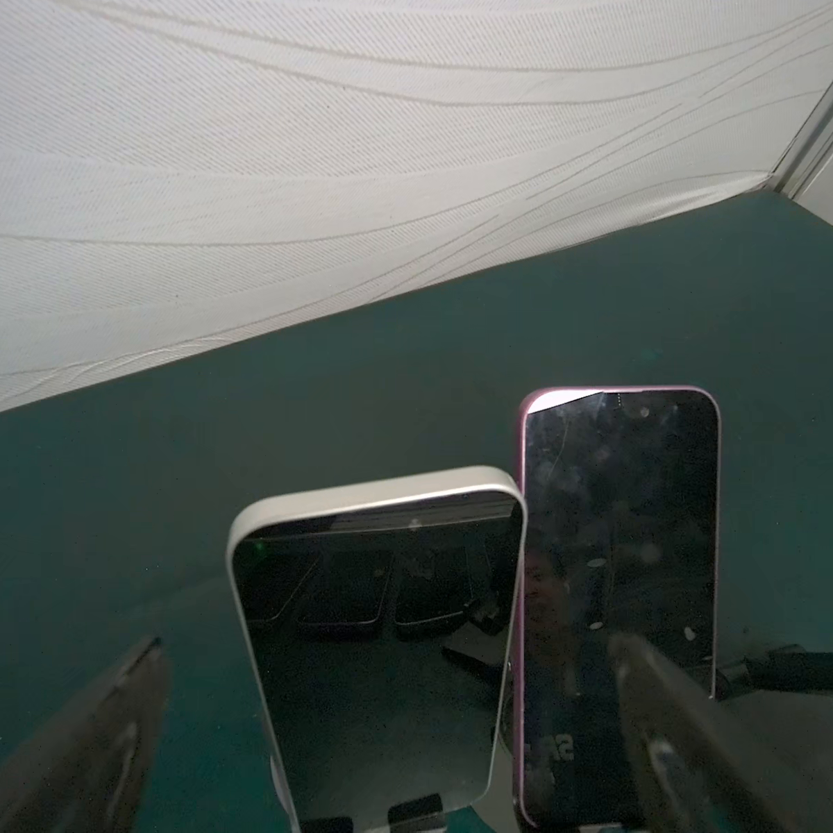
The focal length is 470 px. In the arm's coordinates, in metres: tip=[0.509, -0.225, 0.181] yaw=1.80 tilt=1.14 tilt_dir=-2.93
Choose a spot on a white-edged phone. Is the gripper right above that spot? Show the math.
White-edged phone: at (371, 650)
Where the gripper would land: (379, 707)
Error right in the picture ≈ -0.003 m
Error up in the picture ≈ 0.010 m
Picture right, in the arm's axes = (cos(yaw), sin(yaw)) = (cos(1.80), sin(1.80)) = (-0.227, 0.974)
Picture up, in the arm's axes = (-sin(yaw), cos(yaw)) = (-0.974, -0.227)
Move = error right × picture right + error up × picture up = -0.003 × (-0.227, 0.974) + 0.010 × (-0.974, -0.227) = (-0.009, -0.005) m
New position = tip + move = (0.509, -0.225) + (-0.009, -0.005) = (0.500, -0.230) m
Distance to move = √((-0.009)² + (-0.005)²) = 0.010 m
Lined up (within 0.02 m)? 0.010 < 0.02, so yes
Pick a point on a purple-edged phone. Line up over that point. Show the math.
Purple-edged phone: at (620, 518)
Where the gripper would land: (379, 707)
Error right in the picture ≈ 0.081 m
Error up in the picture ≈ 0.050 m
Picture right, in the arm's axes = (cos(yaw), sin(yaw)) = (cos(1.80), sin(1.80)) = (-0.227, 0.974)
Picture up, in the arm's axes = (-sin(yaw), cos(yaw)) = (-0.974, -0.227)
Move = error right × picture right + error up × picture up = 0.081 × (-0.227, 0.974) + 0.050 × (-0.974, -0.227) = (-0.067, 0.068) m
New position = tip + move = (0.509, -0.225) + (-0.067, 0.068) = (0.442, -0.157) m
Distance to move = √((-0.067)² + 0.068²) = 0.095 m
Lined up already (within 0.02 m)? 0.095 ≥ 0.02, so no
